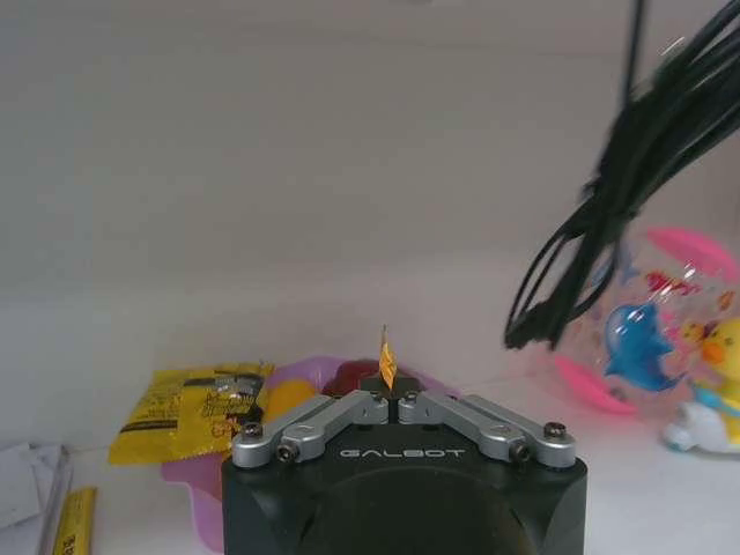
Prompt: Distance of the point at (417, 254) from the lens? Answer in a sentence.
Response: It's about 16.6 inches away.

Prompt: How far away does the point at (95, 525) sit from the point where this was shot? Tell me briefly.
Response: Roughly 11.8 inches.

Prompt: What's the z-distance of the point at (280, 308) from the camera? Answer in a sentence.
Response: The point at (280, 308) sits about 15.5 inches away.

Prompt: the point at (189, 501) vs the point at (738, 119), which is further away
Answer in a sentence.
Response: I'd go with the point at (189, 501).

Prompt: Give me the direct distance from the point at (95, 525) to the point at (29, 448). Tell me briefly.
Response: About 4.0 inches apart.

Prompt: depth from camera for the point at (607, 467)
Answer in a sentence.
Response: Its depth is about 14.1 inches.

Prompt: Check: the point at (29, 448) nearer than 20 inches to camera?
Response: Yes.

